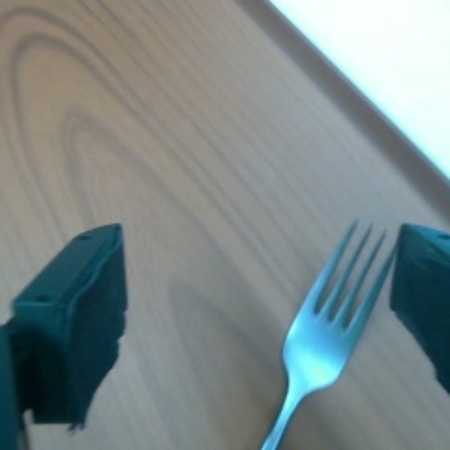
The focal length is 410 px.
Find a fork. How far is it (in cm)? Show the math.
Pixel: (323, 334)
Endpoints: (292, 325), (349, 353)
Size in pixels = √((349 − 292)² + (353 − 325)²) = 64 px
Actual size ≈ 2.4 cm
Distance from the camera = focal length × actual size ÷ size in pixels = 410 × 2.4 ÷ 64 = 15.4 cm
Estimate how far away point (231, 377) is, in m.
0.154
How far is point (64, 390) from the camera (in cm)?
6.8
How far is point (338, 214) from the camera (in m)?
0.177
